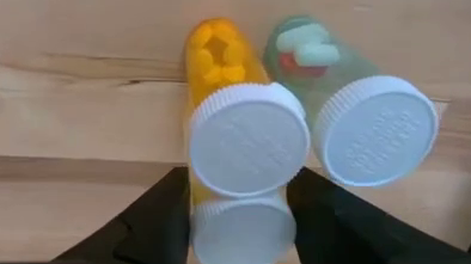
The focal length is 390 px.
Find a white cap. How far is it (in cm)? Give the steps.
Position in the image: (374, 132)
Endpoints: (321, 161), (428, 100)
Span in pixels = √((428 − 321)² + (161 − 100)²) = 123 px
Real span ≈ 2.7 cm
Distance from the camera = focal length × real span / span in pixels = 390 × 2.7 / 123 = 8.6 cm
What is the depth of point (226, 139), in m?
0.080
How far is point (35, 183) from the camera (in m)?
0.156
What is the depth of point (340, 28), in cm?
13.7
